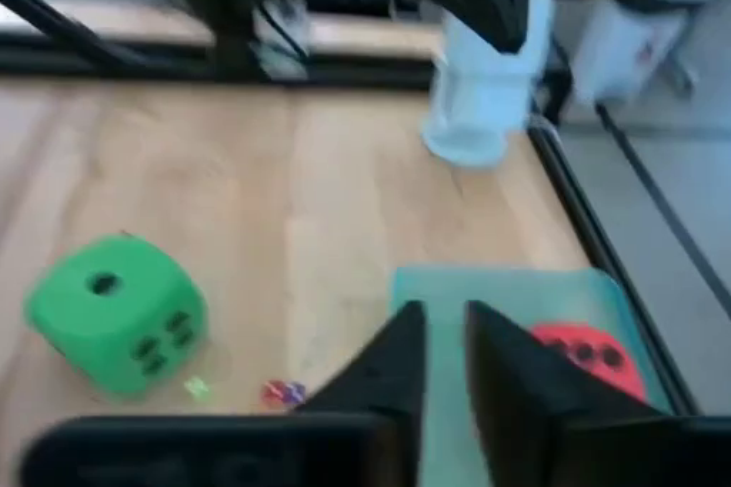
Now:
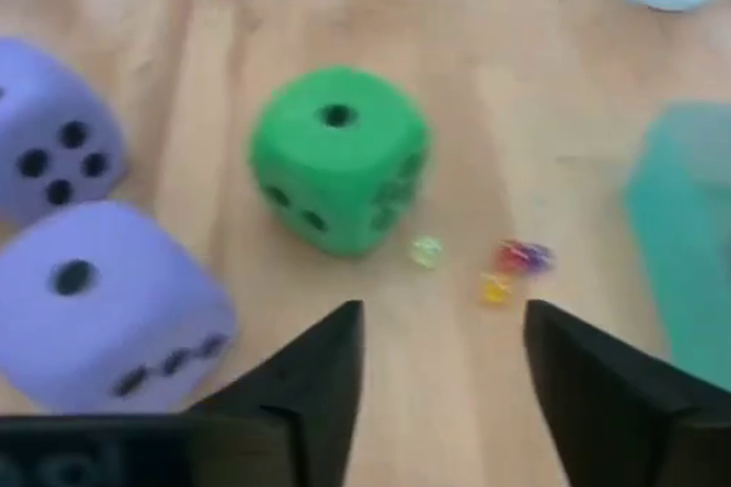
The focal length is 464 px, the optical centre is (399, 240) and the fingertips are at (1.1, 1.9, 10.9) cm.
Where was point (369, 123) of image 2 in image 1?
[131, 289]
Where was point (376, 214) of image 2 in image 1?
[145, 363]
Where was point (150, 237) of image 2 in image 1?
out of view
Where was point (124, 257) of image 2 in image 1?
out of view
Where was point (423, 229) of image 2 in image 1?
[203, 368]
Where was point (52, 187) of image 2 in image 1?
out of view
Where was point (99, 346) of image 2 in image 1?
out of view
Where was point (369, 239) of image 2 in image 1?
[143, 382]
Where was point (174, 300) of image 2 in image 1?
out of view
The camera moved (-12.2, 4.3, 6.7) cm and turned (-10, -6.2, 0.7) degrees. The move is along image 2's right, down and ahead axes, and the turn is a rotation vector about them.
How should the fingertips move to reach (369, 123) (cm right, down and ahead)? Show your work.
Match in image 1: (131, 289)
Lens distortion: small
Without the rotation = (131, 289) rotated by (10, 6.2, -0.7) degrees = (195, 210)
Shift in x = 195 - 369 = -174 px
Pixels from centre = 195 - 399 = -204 px
Depth = (focal length * move right - pixels from centre * move ahead) / shift = (464 * (-12.2) - (-204) * 6.7) / (-174) = (-5660.8 - (-1366.8)) / (-174) = -4294 / (-174) = 24.7 cm
Right of the camera = (x - centre x) * depth / focal length = (369 - 399) * 24.7 / 464 = -1.6 cm
Down from the camera = (y - centre y) * depth / focal length = (123 - 240) * 24.7 / 464 = -6.2 cm
From the fingertips = (right, down, depth) - fingertips = (-1.6, -6.2, 24.7) - (1.1, 1.9, 10.9) = (-2.7, -8.1, 13.8) cm
If I closed now, would that point be between the fingertips? no
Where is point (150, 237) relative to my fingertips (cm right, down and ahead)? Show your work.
Match in image 1: out of view, so can't triangulate
Estimated depth ≈ 20.2 cm
Right of the camera = (x - centre x) * depth / focal length = (150 - 399) * 20.2 / 464 = -10.8 cm
Down from the camera = (y - centre y) * depth / focal length = (237 - 240) * 20.2 / 464 = -0.1 cm
From the fingertips = (right, down, depth) - fingertips = (-10.8, -0.1, 20.2) - (1.1, 1.9, 10.9) = (-11.9, -2.0, 9.3) cm
If I closed now, would that point be between the fingertips? no
